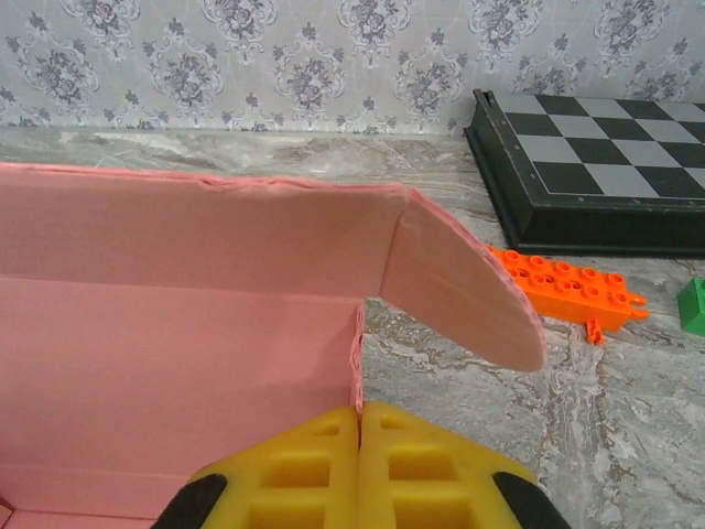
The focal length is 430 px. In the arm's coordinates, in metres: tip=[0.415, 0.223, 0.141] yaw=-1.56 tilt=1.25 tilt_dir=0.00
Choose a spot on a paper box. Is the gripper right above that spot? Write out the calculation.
Paper box: pixel (182, 309)
Going straight down, the gripper lands: below the picture
Offset right in the picture ~ -0.044 m
Offset up in the picture ~ 0.026 m
Picture right, in the arm's axes = (cos(yaw), sin(yaw)) = (cos(-1.56), sin(-1.56)) = (0.011, -1.000)
Picture up, in the arm's axes = (-sin(yaw), cos(yaw)) = (1.000, 0.011)
Move = offset right * picture right + offset up * picture up = -0.044 * (0.011, -1.000) + 0.026 * (1.000, 0.011) = (0.026, 0.044) m
Goal = tip + move = (0.415, 0.223) + (0.026, 0.044) = (0.441, 0.267) m
Distance to move = sqrt(0.026**2 + 0.044**2) = 0.051 m
Lined up (within 0.02 m)? 0.051 >= 0.02, so no
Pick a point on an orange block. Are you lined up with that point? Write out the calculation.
Orange block: pixel (568, 292)
Going straight down, the gripper lands: below the picture
Offset right in the picture ~ 0.130 m
Offset up in the picture ~ 0.131 m
Picture right, in the arm's axes = (cos(yaw), sin(yaw)) = (cos(-1.56), sin(-1.56)) = (0.011, -1.000)
Picture up, in the arm's axes = (-sin(yaw), cos(yaw)) = (1.000, 0.011)
Move = offset right * picture right + offset up * picture up = 0.130 * (0.011, -1.000) + 0.131 * (1.000, 0.011) = (0.132, -0.129) m
Goal = tip + move = (0.415, 0.223) + (0.132, -0.129) = (0.547, 0.094) m
Distance to move = sqrt(0.132**2 + (-0.129)**2) = 0.185 m
Lined up (within 0.02 m)? 0.185 >= 0.02, so no
